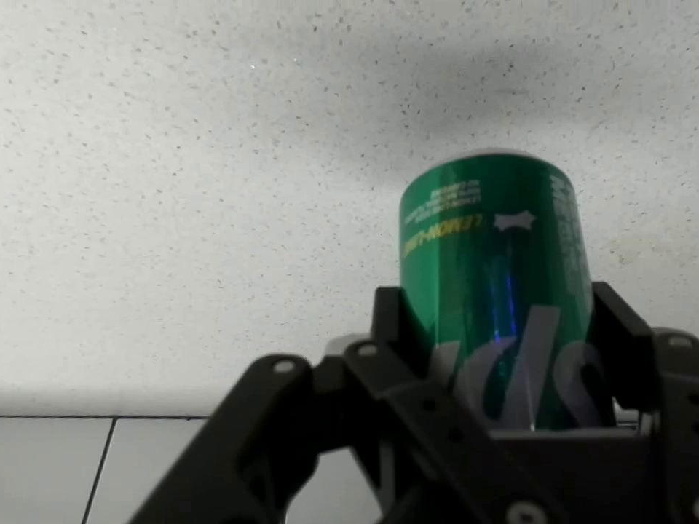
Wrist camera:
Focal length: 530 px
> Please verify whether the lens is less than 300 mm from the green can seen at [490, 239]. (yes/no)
yes
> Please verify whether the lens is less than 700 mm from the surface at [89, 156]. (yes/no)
yes
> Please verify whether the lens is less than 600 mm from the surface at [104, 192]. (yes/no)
yes
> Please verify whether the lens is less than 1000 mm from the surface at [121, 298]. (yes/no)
yes
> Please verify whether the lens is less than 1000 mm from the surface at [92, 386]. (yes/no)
yes
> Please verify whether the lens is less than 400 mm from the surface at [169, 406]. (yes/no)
no
